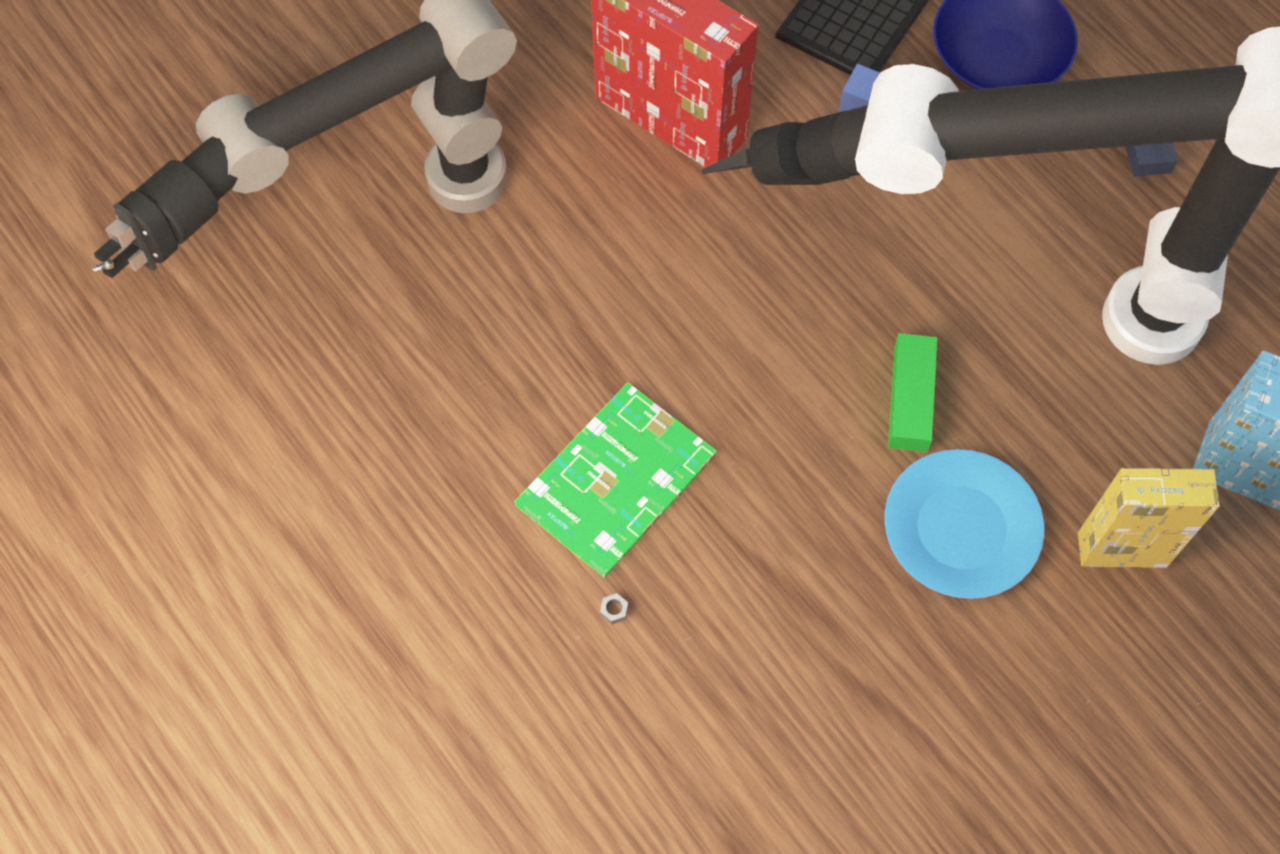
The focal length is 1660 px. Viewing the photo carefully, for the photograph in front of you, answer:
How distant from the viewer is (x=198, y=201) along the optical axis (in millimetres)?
1684

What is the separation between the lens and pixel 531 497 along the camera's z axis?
1.732m

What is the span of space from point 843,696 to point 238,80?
1.005 m

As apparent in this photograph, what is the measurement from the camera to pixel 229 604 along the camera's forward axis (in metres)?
1.695

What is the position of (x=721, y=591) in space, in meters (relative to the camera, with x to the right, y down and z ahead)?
(0.083, 0.168, 1.700)

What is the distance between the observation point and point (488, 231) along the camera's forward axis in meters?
1.875

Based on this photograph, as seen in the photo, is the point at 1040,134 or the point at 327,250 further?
the point at 327,250

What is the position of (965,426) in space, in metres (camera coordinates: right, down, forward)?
(0.348, -0.001, 1.775)

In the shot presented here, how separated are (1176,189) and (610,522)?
0.763 metres

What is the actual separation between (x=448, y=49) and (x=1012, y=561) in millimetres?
770

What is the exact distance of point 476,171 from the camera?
1847 millimetres

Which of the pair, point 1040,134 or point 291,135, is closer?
point 1040,134

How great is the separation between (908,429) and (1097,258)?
0.324 m

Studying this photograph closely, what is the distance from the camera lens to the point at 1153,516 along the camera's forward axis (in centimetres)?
157.8

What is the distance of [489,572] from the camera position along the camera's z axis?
170.9cm

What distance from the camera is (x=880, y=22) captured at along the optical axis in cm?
197.3

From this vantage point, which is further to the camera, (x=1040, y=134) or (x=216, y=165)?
(x=216, y=165)
